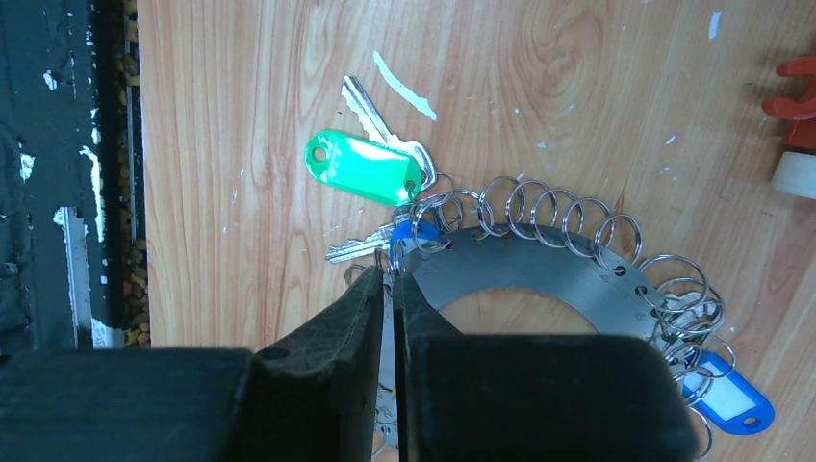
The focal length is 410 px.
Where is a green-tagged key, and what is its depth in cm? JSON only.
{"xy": [352, 164], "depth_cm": 16.4}
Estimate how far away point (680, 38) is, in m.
0.140
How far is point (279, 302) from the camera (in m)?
0.192
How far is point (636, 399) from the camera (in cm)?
3.1
